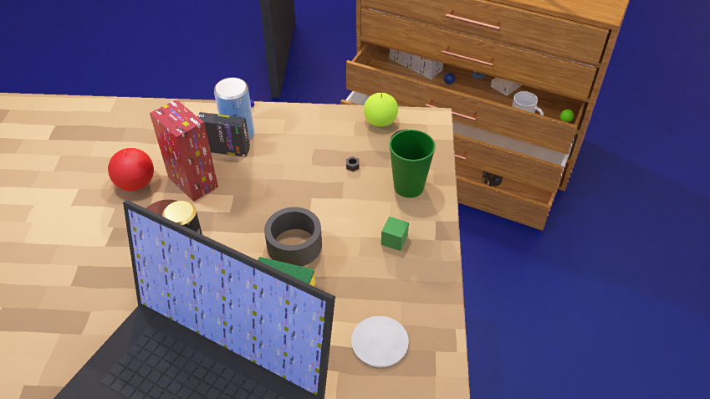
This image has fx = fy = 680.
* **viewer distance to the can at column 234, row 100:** 1.3 meters.
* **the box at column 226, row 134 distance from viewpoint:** 1.3 meters.
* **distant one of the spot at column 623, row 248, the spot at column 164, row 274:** The spot at column 623, row 248.
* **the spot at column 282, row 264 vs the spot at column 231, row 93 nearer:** The spot at column 282, row 264.
